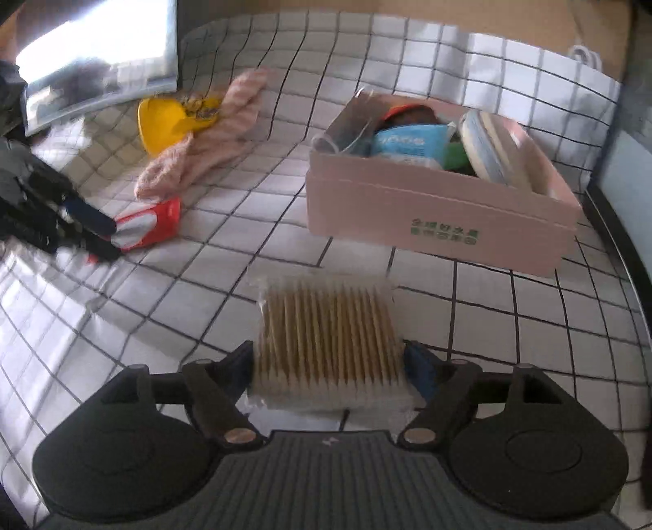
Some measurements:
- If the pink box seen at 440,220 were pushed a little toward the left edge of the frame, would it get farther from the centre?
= no
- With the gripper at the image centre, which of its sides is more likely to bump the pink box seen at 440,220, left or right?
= right
